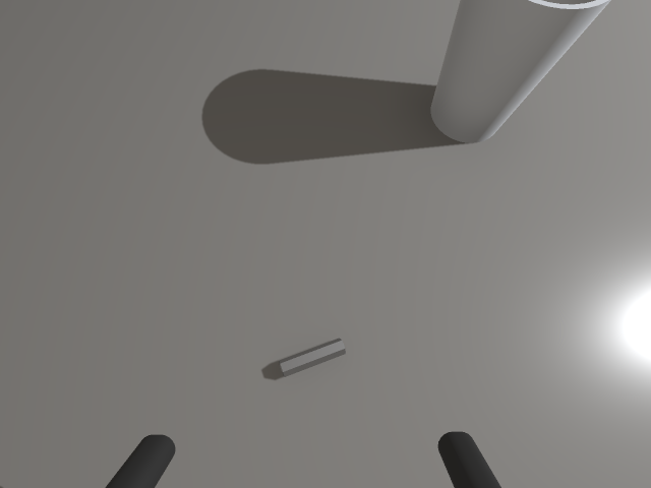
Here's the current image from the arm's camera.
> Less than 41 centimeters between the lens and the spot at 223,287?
Yes
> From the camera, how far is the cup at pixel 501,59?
About 21.9 centimeters
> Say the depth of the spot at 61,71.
About 29.4 centimeters
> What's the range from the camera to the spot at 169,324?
About 22.9 centimeters
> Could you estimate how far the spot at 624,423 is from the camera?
About 22.4 centimeters
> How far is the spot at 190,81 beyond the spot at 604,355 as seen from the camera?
About 5.9 centimeters
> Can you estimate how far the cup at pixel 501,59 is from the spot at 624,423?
About 20.2 centimeters
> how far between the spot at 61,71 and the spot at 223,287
About 19.8 centimeters
